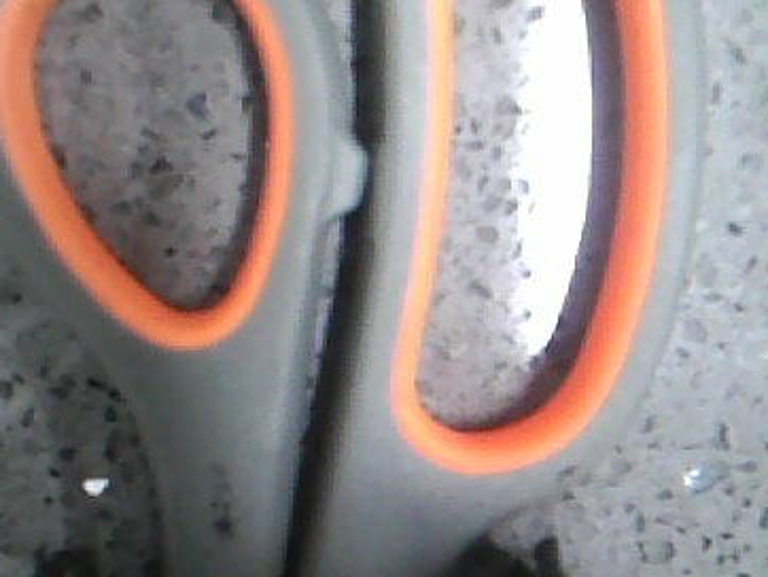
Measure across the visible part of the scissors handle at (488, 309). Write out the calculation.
True size ≈ 3.5 cm
Edge pixels: (342, 293), (666, 330)
Size in the image = √((666 − 342)² + (330 − 293)²) = 326 px
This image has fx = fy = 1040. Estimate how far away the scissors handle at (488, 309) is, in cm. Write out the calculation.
Depth = focal length × true size ÷ size in the image = 1040 × 3.5 ÷ 326 = 11.2 cm
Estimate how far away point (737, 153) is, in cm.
11.6
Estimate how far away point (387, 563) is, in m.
0.115
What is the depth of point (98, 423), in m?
0.123
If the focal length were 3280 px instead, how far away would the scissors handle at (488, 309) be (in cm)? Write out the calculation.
Depth = focal length × true size ÷ size in the image = 3280 × 3.5 ÷ 326 = 35.2 cm
